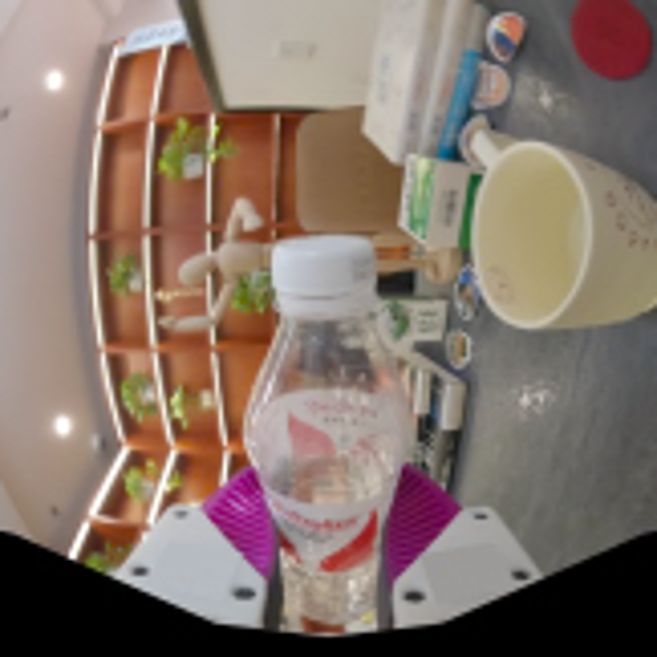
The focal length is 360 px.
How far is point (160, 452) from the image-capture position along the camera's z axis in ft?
8.182

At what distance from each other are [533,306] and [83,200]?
277.1 cm

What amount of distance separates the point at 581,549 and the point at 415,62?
1.607ft

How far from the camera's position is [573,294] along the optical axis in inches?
4.43

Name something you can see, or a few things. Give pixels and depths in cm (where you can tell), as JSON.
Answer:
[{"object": "clear plastic water bottle", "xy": [326, 411]}, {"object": "pale yellow cup", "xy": [573, 237], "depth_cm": 18.2}, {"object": "red round lid", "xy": [610, 34]}]

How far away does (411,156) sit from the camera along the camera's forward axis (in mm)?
334

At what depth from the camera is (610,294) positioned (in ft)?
0.380

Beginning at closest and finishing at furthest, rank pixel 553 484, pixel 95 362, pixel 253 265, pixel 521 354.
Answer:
pixel 553 484 → pixel 521 354 → pixel 253 265 → pixel 95 362

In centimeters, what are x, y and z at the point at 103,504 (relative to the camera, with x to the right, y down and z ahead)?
(-161.5, 128.9, 191.7)

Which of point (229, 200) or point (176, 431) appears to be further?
point (176, 431)

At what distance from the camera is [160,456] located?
2513mm

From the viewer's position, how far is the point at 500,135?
0.173 m

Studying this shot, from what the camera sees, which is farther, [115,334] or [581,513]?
[115,334]

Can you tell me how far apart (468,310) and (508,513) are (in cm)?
23.7

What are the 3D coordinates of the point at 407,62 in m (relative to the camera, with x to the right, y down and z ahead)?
(0.087, -0.289, 0.300)

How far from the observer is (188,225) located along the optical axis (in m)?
2.283

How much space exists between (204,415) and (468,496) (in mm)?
2611

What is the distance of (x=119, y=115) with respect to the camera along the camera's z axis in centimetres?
194.4
